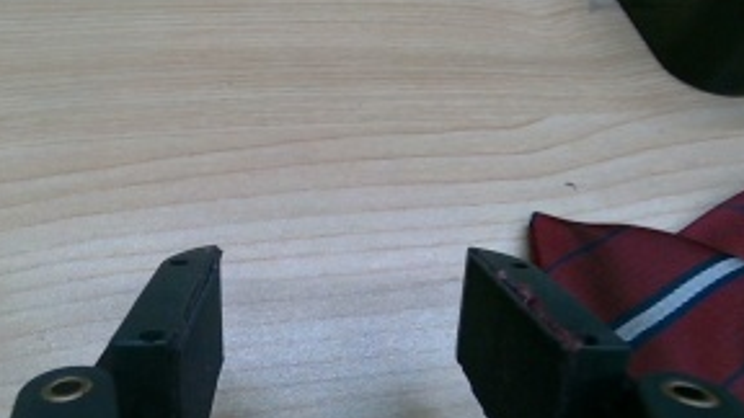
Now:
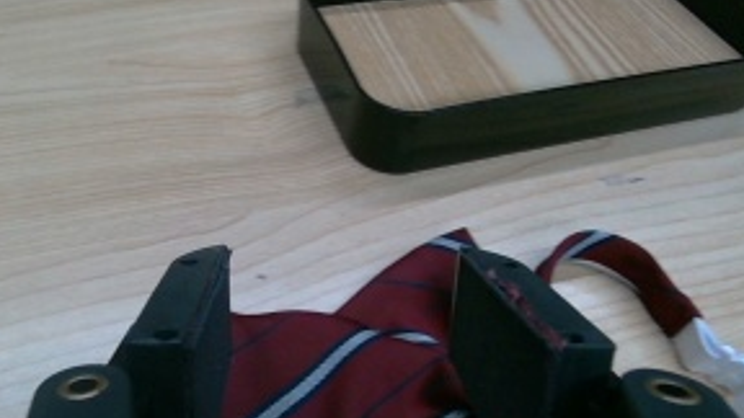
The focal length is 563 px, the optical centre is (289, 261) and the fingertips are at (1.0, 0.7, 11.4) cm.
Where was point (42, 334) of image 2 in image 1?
[320, 208]
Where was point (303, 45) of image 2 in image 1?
out of view
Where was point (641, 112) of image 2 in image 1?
out of view
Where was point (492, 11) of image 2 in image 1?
out of view
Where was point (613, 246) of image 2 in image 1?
out of view
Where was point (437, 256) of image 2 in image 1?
out of view
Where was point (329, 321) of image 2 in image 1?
[675, 242]
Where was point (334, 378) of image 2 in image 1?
[702, 303]
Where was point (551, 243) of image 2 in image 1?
out of view
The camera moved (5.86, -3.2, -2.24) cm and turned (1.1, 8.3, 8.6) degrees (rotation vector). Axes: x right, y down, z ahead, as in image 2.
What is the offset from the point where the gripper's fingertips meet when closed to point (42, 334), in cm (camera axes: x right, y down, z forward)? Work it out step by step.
Same point in image 1: (320, 208)
Lens distortion: small
Corrected for the turn = (320, 208) rotated by (-1.1, -8.3, -8.6) degrees = (231, 221)
Shift in x = 231 - 42 = 189 px
Pixels from centre = 231 - 289 = -58 px
Depth = (focal length · move right - pixels from centre · move ahead) / shift = (563 · 5.86 - (-58) · (-2.24)) / 189 = (3299.18 - 129.92) / 189 = 3169.26 / 189 = 16.8 cm
Right of the camera = (x - centre x) · depth / focal length = (42 - 289) · 16.8 / 563 = -7.4 cm
Down from the camera = (y - centre y) · depth / focal length = (334 - 261) · 16.8 / 563 = 2.2 cm
Offset = (right, down, depth) - fingertips = (-7.4, 2.2, 16.8) - (1.0, 0.7, 11.4) = (-8.4, 1.5, 5.4) cm
Between the fingers? no
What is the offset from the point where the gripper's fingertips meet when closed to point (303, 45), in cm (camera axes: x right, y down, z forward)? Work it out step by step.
Same point in image 1: out of view, so can't triangulate
Depth ≈ 23.8 cm
Right of the camera = (x - centre x) · depth / focal length = (303 - 289) · 23.8 / 563 = 0.6 cm
Down from the camera = (y - centre y) · depth / focal length = (45 - 261) · 23.8 / 563 = -9.1 cm
Offset = (right, down, depth) - fingertips = (0.6, -9.1, 23.8) - (1.0, 0.7, 11.4) = (-0.4, -9.8, 12.4) cm
Between the fingers? no
